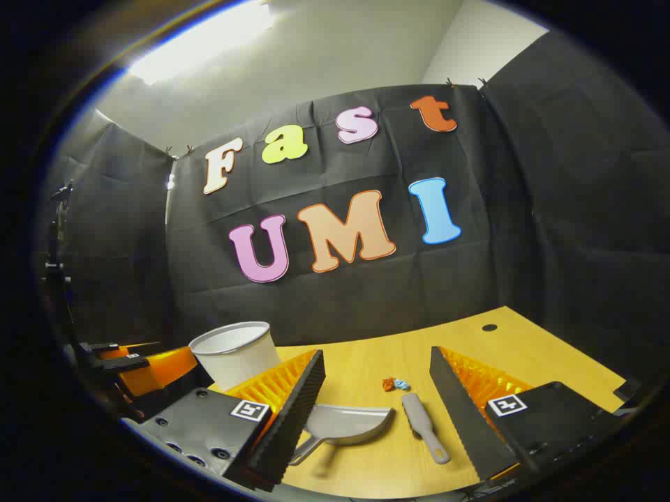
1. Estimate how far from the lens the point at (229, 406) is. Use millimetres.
63 millimetres
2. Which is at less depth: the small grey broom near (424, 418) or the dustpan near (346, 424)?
the small grey broom
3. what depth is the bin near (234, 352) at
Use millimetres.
338 millimetres
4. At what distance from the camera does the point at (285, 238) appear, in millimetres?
878 millimetres
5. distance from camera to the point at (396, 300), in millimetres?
802 millimetres
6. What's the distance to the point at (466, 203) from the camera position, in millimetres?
770 millimetres
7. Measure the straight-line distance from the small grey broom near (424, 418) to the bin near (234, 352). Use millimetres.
352 millimetres
